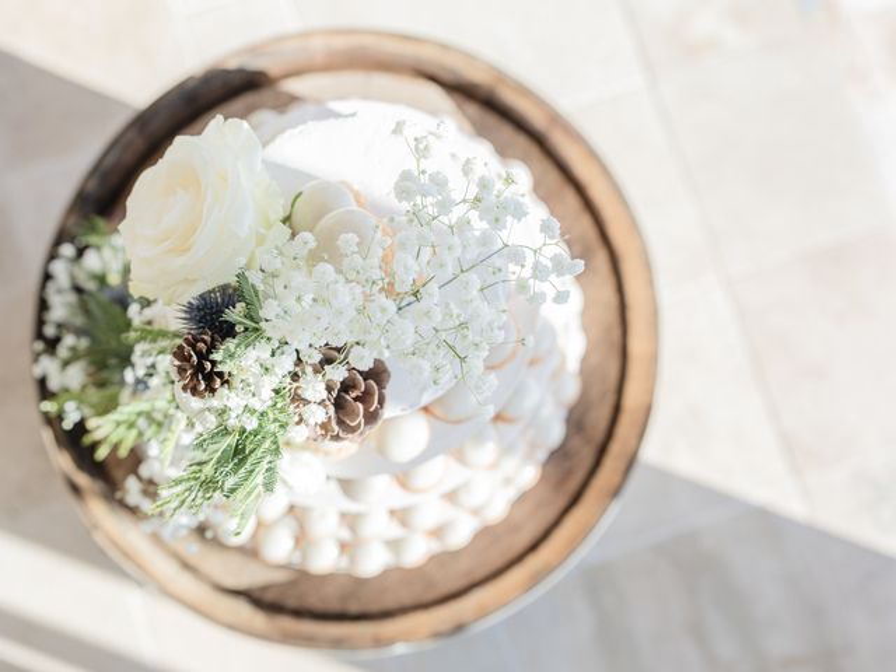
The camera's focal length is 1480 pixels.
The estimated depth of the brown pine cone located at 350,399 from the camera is 95.6 cm.
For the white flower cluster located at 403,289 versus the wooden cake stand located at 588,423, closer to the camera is the white flower cluster.
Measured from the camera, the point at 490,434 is 115.2 cm away.
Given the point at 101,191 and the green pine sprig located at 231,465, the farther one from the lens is the point at 101,191.
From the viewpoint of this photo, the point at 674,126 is 172.5 cm away.
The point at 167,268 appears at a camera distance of 89.9 cm.
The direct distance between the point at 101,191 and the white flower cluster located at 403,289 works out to 48.7 cm.
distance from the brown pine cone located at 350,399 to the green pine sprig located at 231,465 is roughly 8.8 cm
